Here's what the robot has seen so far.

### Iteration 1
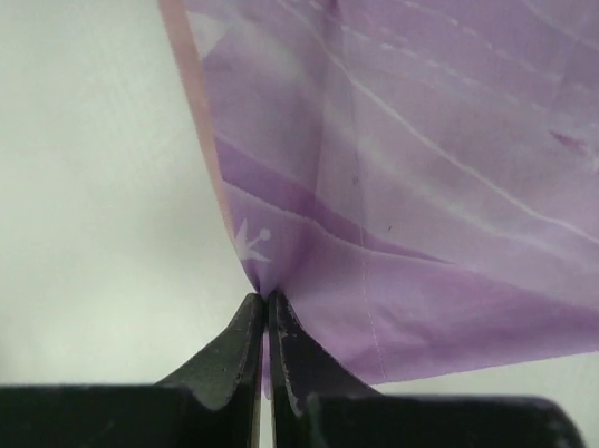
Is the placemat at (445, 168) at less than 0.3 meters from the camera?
yes
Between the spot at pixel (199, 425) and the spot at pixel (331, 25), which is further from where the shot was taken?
spot at pixel (331, 25)

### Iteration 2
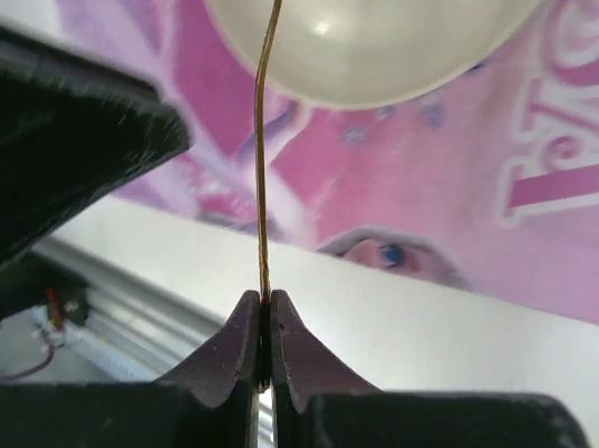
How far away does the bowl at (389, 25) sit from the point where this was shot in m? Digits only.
0.232
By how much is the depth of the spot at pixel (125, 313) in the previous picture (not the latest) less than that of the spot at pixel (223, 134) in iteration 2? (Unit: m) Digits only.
0.058
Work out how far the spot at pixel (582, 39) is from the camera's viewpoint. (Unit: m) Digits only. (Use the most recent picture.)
0.194

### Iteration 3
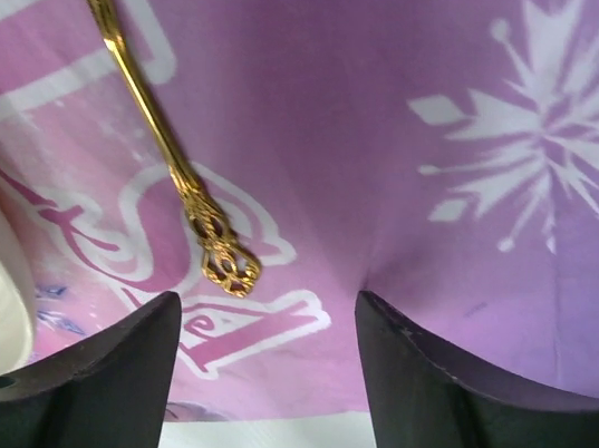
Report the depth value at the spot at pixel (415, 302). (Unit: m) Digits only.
0.151
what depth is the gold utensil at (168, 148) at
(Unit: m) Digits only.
0.113
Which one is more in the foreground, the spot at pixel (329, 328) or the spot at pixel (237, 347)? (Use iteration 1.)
spot at pixel (237, 347)
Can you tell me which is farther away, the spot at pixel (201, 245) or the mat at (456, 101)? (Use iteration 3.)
spot at pixel (201, 245)
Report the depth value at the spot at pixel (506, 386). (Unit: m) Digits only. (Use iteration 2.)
0.257
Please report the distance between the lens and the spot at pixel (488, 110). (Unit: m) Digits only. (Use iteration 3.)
0.100
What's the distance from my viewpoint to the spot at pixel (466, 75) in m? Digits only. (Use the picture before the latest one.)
0.221
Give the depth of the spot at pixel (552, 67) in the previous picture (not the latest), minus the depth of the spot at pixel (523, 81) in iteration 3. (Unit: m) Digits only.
0.108
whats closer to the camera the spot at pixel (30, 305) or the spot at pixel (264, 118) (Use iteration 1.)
spot at pixel (264, 118)
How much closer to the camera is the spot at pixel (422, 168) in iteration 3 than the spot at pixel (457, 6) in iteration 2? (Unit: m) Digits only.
0.101
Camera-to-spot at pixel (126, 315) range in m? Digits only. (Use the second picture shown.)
0.460
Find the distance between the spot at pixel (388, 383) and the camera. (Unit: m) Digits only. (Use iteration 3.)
0.108
